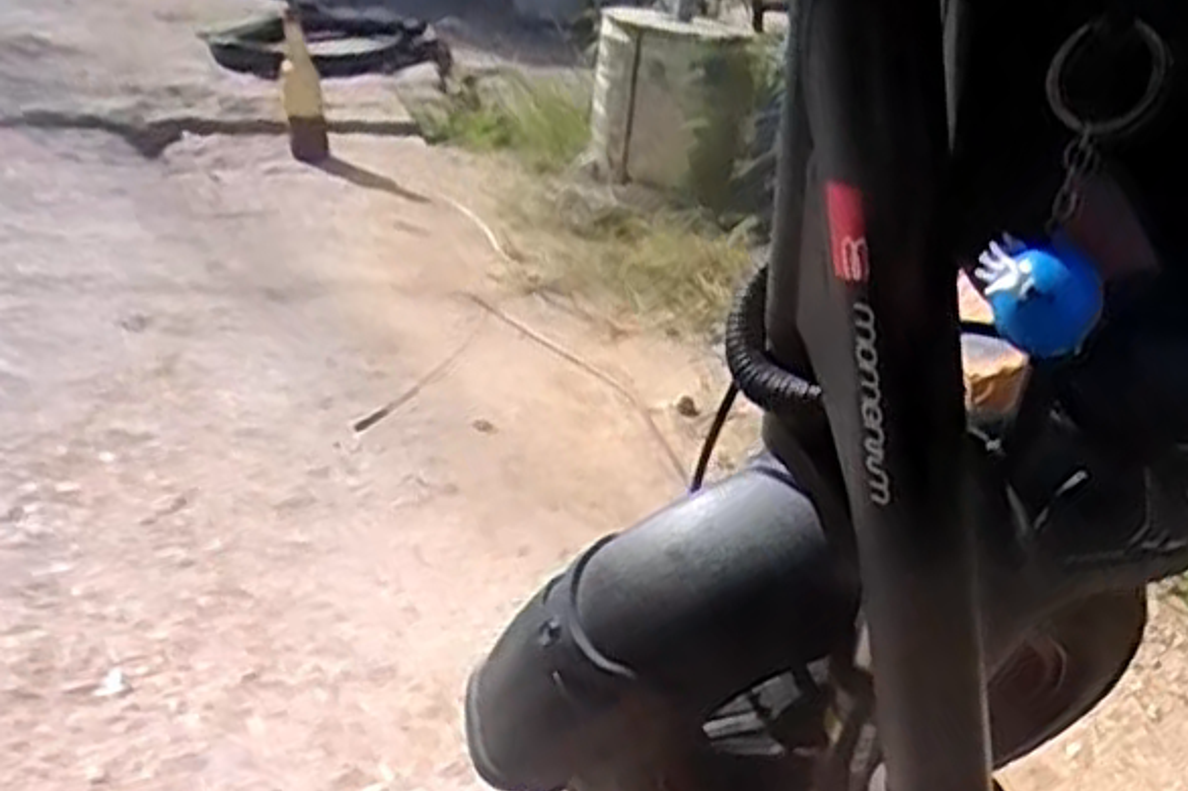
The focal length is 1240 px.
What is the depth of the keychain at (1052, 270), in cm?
33.8
